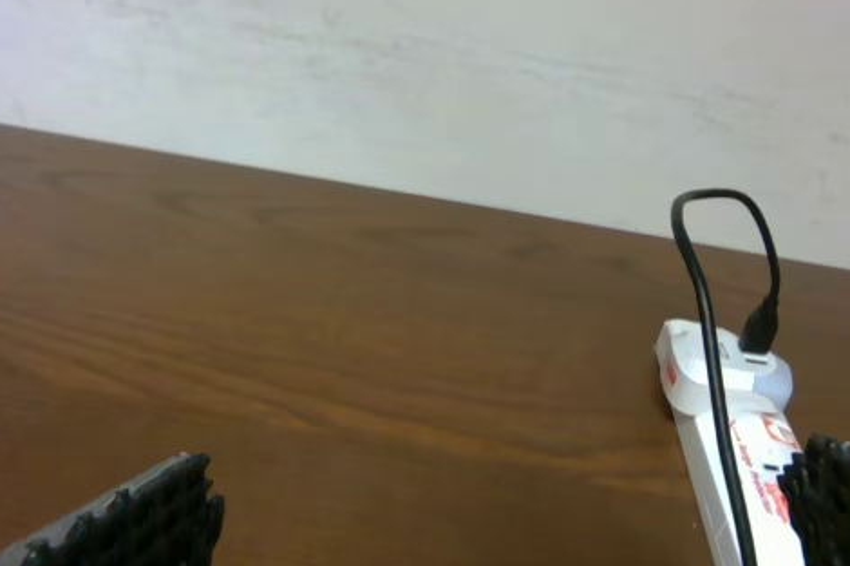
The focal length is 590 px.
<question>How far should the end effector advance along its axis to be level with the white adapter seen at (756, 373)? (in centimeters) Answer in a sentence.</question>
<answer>The forward offset of the white adapter seen at (756, 373) from the gripper's fingertips along the gripper's axis is 20.9 centimeters.</answer>
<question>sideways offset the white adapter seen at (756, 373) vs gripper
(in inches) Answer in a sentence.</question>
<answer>I need to move sideways to line up with the white adapter seen at (756, 373), and the move is 6.0 inches right.</answer>
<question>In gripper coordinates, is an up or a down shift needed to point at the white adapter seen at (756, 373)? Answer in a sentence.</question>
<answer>In gripper coordinates, pointing straight at the white adapter seen at (756, 373) requires the gripper to move down.</answer>
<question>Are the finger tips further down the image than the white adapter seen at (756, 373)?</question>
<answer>Yes.</answer>
